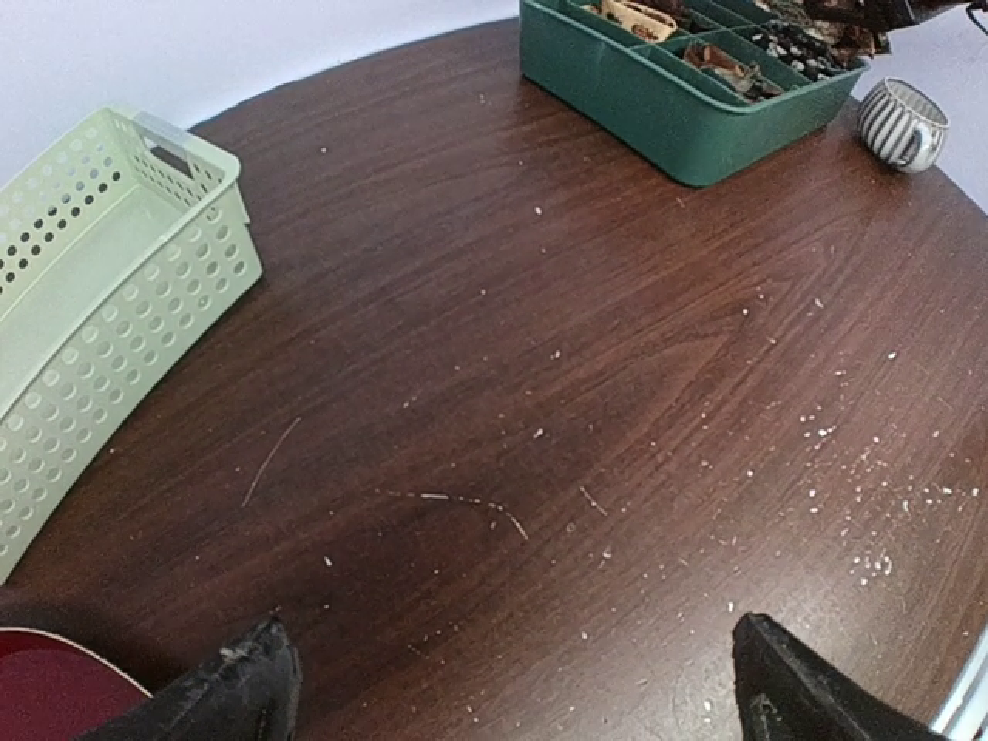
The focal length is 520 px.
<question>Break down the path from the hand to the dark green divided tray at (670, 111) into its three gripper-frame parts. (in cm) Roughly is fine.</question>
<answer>11 cm to the right, 13 cm up and 30 cm forward from the fingertips.</answer>
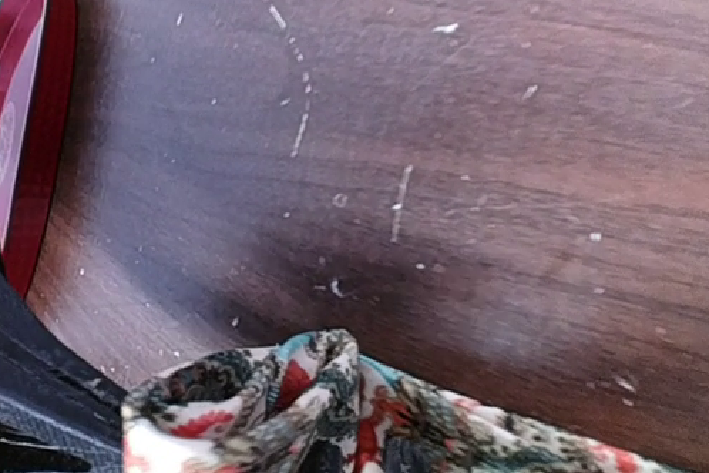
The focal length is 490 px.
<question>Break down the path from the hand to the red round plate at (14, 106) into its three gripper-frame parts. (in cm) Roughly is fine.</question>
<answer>28 cm to the left, 3 cm up and 27 cm forward from the fingertips.</answer>
